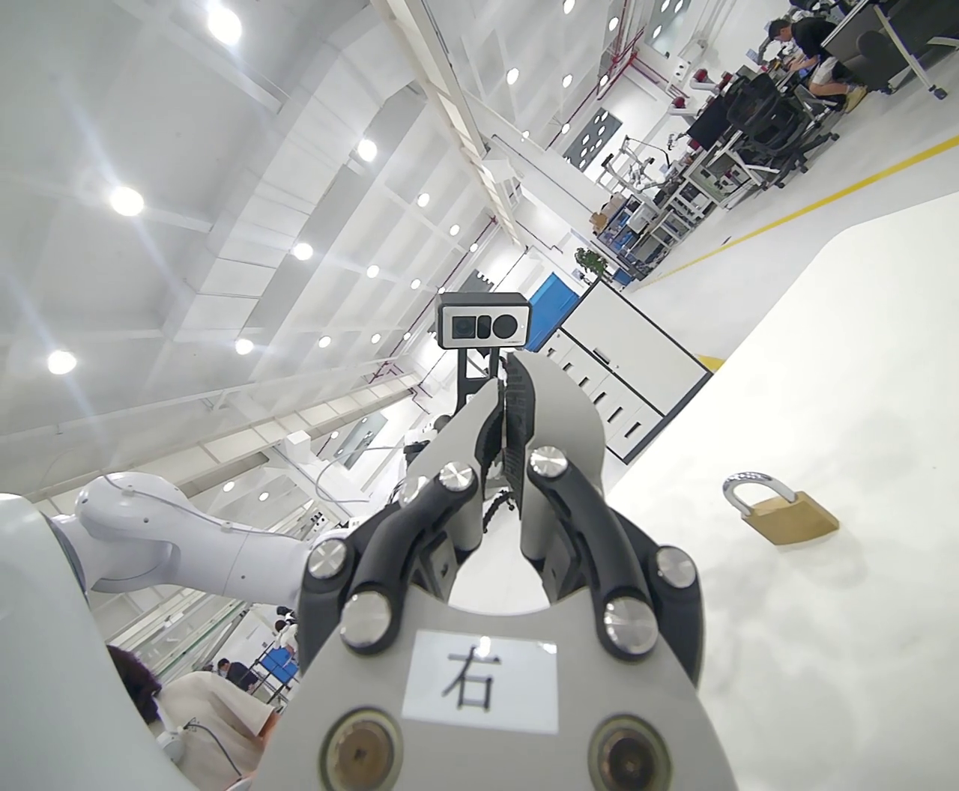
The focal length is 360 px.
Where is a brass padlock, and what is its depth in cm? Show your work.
Position in the image: (790, 517)
Edge pixels: (735, 474), (813, 538)
Size in the image = sqrt((813 - 735)^2 + (538 - 474)^2) = 101 px
Physical size ≈ 6.4 cm
Depth = focal length * physical size / size in the image = 360 * 6.4 / 101 = 22.8 cm
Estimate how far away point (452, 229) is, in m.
6.11
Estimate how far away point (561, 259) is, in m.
6.18
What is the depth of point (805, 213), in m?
2.55
